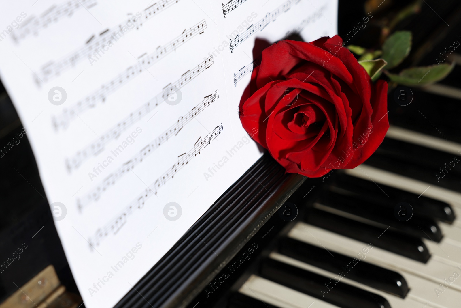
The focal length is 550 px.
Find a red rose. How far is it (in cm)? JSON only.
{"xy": [314, 107], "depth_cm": 26.6}
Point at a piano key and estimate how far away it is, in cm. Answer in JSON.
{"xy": [345, 266], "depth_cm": 32.3}
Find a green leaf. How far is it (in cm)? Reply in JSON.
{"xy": [422, 74], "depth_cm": 33.8}
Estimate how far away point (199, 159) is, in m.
0.249
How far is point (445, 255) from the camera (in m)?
0.332
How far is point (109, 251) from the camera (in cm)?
22.1
